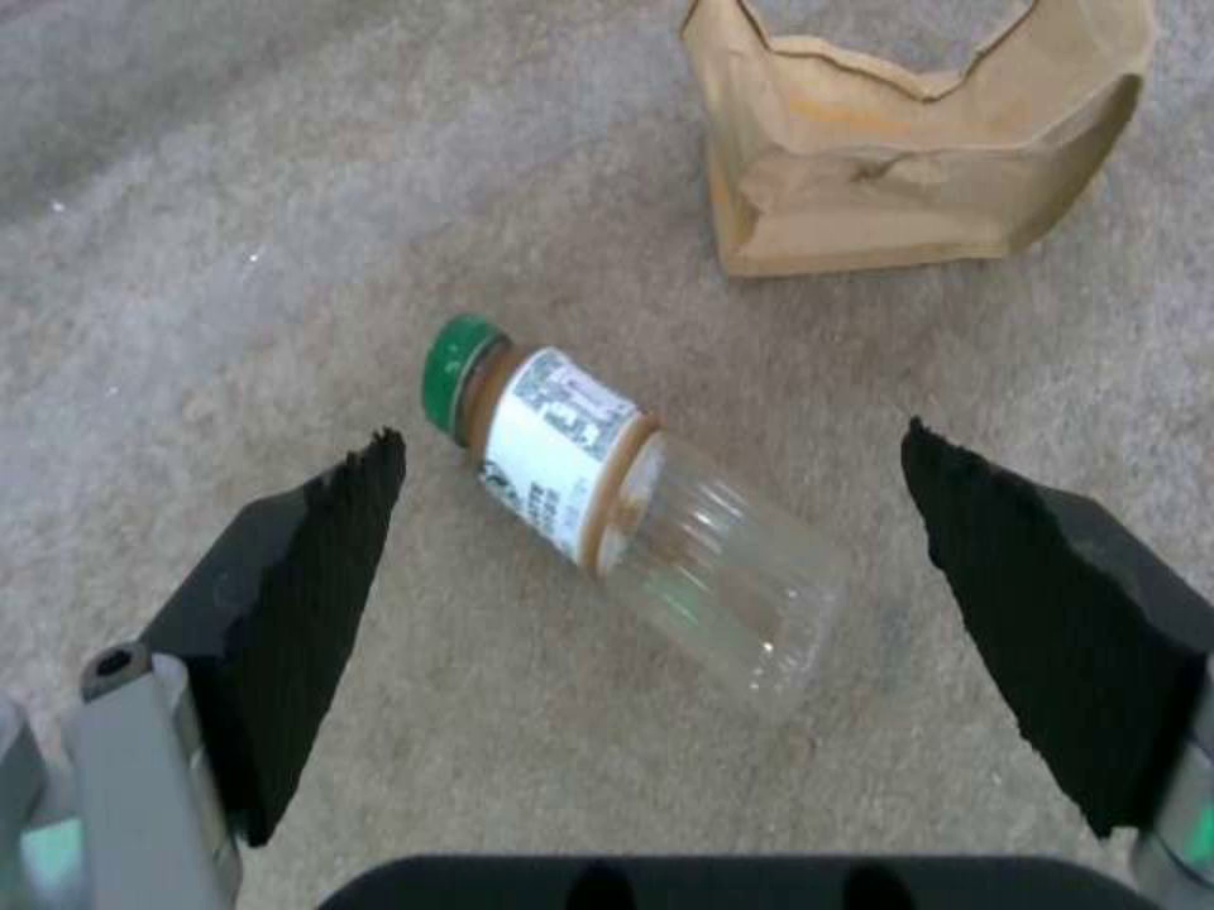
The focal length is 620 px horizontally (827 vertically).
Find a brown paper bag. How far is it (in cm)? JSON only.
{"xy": [849, 162], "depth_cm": 24.3}
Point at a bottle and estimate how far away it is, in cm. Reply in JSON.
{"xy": [689, 547], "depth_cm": 21.9}
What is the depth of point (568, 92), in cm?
33.4
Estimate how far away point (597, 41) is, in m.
0.342
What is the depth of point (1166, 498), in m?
0.241
